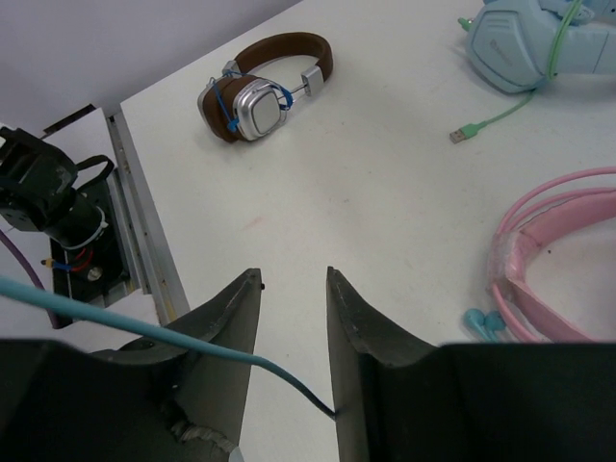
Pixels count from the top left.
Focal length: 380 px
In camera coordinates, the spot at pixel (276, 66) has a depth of 0.594 m.
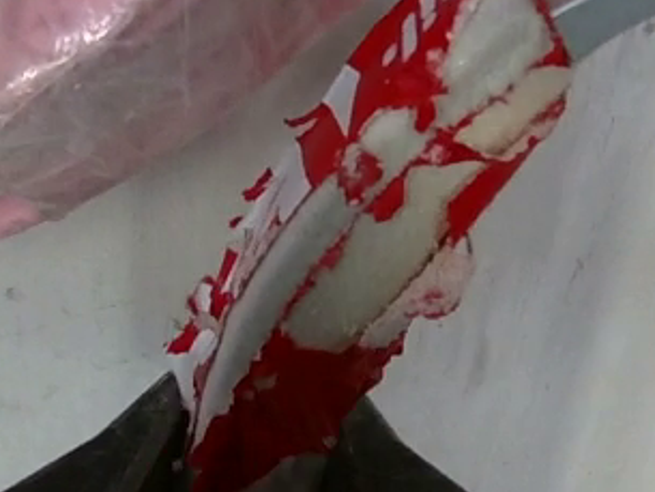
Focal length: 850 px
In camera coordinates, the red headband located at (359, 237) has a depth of 0.088 m.
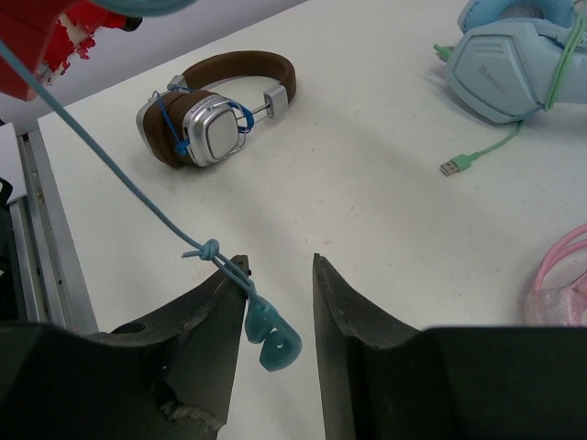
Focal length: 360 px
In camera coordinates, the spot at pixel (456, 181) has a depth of 0.344 m.
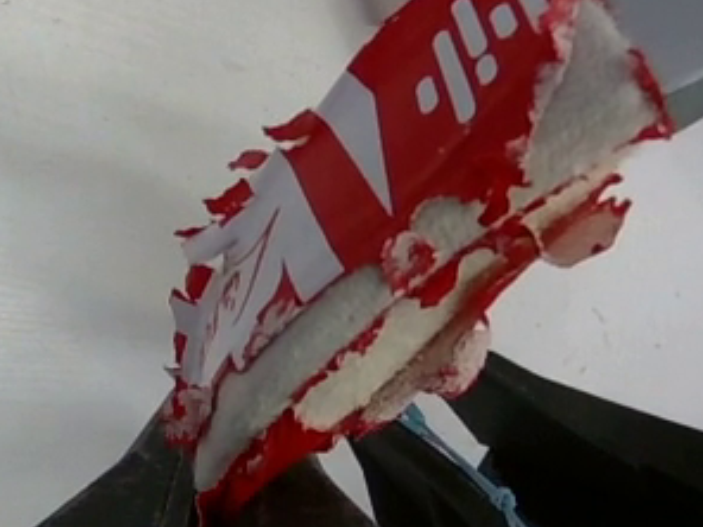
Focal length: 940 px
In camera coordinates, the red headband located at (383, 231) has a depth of 0.076 m.
